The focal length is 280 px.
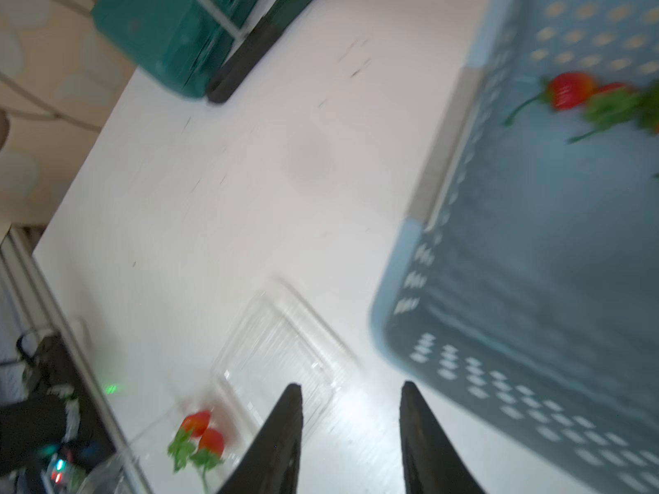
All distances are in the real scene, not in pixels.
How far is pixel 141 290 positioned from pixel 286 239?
197mm

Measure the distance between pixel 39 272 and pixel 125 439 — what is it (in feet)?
0.923

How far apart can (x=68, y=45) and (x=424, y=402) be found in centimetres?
60.8

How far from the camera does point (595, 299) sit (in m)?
0.168

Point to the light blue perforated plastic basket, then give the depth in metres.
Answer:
(543, 299), 0.178 metres

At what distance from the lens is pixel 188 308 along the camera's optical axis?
11.61 inches

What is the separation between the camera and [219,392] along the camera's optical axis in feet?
0.872

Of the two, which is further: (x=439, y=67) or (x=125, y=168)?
(x=125, y=168)

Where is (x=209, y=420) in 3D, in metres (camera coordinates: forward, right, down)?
(0.263, -0.112, 0.150)

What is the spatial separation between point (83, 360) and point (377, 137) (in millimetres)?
423

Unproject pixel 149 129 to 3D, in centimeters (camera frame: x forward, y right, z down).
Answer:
(36.2, -23.0, -14.1)

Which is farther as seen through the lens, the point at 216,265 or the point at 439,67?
the point at 216,265

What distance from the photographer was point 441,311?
201 mm

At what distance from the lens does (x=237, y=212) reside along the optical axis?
0.287 m

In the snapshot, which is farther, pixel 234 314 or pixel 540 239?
pixel 234 314

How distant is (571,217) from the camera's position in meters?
0.177

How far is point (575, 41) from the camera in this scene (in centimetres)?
16.3

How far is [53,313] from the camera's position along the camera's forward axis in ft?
1.272
